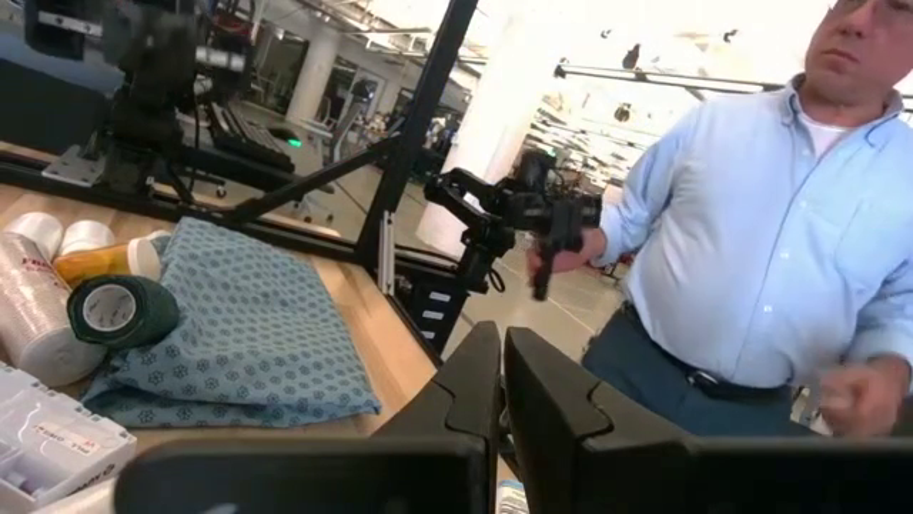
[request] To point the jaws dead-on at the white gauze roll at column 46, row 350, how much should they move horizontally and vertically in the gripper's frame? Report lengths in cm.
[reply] 28 to the left / 10 down
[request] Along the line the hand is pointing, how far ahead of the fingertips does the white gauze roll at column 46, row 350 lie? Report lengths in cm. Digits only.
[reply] 17
